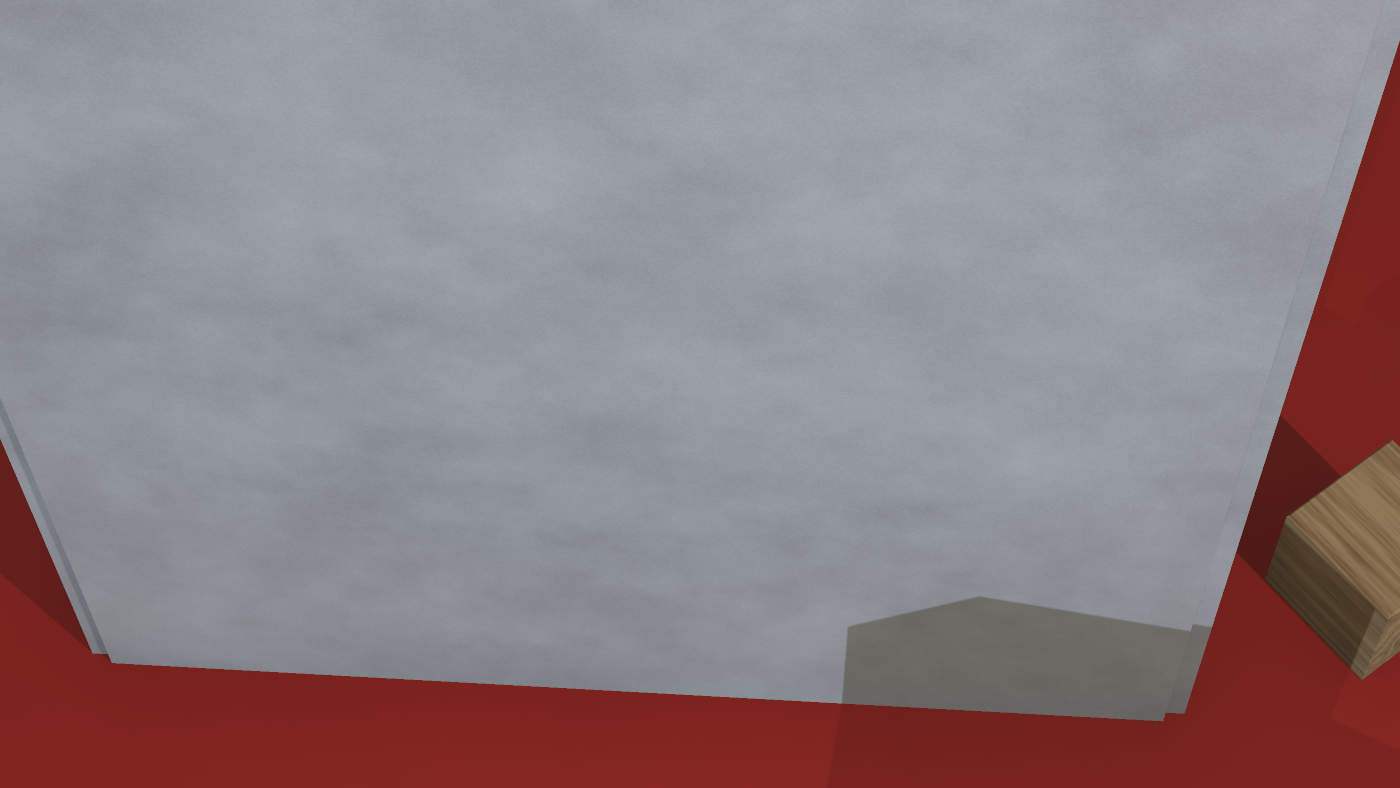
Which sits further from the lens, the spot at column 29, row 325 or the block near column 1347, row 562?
The block near column 1347, row 562
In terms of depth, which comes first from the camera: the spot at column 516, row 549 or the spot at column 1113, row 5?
The spot at column 1113, row 5
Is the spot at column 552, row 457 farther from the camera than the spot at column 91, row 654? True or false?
False
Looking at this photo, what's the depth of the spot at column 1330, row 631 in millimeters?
About 1100 mm
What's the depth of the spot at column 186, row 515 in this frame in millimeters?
About 1002 mm
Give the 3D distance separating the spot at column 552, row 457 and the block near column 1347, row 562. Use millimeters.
About 305 mm
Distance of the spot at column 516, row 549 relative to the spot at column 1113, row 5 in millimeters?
About 353 mm
